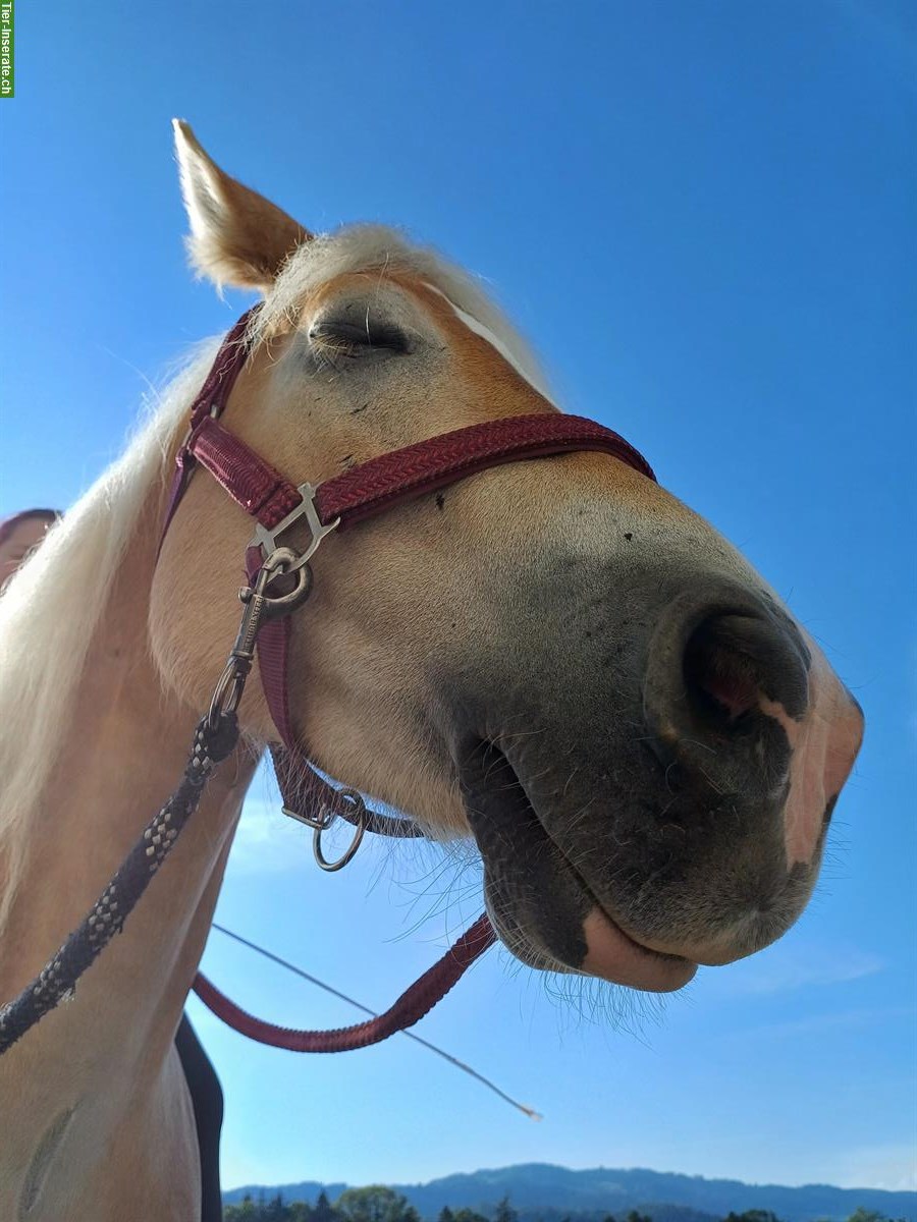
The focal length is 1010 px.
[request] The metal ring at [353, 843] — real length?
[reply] 5.3 cm.
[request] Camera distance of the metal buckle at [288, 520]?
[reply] 63.2 cm.
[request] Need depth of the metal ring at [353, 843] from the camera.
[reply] 66.0 cm.
